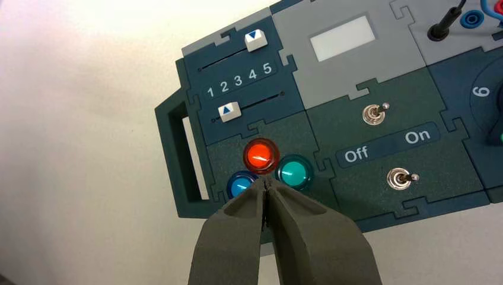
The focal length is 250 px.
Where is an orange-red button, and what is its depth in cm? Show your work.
Location: (261, 154)
Opposite edges: (243, 156), (279, 156)
Span in the image = 279 − 243 = 36 px
Real span ≈ 3.2 cm
Distance from the camera = focal length × real span ÷ span in the image = 250 × 3.2 ÷ 36 = 22.2 cm
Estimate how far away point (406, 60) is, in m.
0.198
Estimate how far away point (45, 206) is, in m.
0.410
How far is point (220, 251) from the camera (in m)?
0.070
